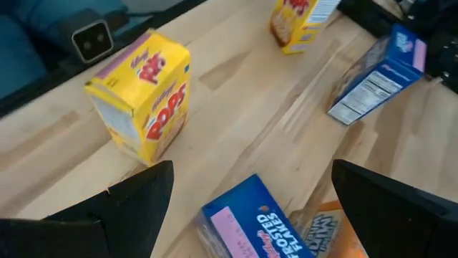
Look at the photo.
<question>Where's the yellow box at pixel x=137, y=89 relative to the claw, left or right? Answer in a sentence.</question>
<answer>To line up with the yellow box at pixel x=137, y=89, the gripper must shift left.</answer>
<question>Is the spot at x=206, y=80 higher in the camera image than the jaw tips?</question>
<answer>Yes.</answer>
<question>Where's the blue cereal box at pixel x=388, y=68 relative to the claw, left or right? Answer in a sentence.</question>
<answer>To line up with the blue cereal box at pixel x=388, y=68, the gripper must shift right.</answer>
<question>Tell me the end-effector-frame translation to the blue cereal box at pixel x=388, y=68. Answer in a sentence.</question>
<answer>The TCP reaches the blue cereal box at pixel x=388, y=68 after a tool-frame translation of 6.3 inches right, 1.1 inches up and 6.5 inches forward.</answer>
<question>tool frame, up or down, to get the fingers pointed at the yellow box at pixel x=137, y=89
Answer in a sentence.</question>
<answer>For pointing at the yellow box at pixel x=137, y=89, the required vertical shift in the gripper's own frame is up.</answer>
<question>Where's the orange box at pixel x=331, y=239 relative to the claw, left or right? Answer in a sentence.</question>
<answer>To line up with the orange box at pixel x=331, y=239, the gripper must shift right.</answer>
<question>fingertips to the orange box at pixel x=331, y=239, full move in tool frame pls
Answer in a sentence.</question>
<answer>Measured from the fingertips in the gripper's frame, the orange box at pixel x=331, y=239 lies 2.4 inches right, 3.1 inches down and 1.3 inches forward.</answer>
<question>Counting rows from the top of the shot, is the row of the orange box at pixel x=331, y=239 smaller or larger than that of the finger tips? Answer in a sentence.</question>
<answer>The row number is larger for the orange box at pixel x=331, y=239.</answer>
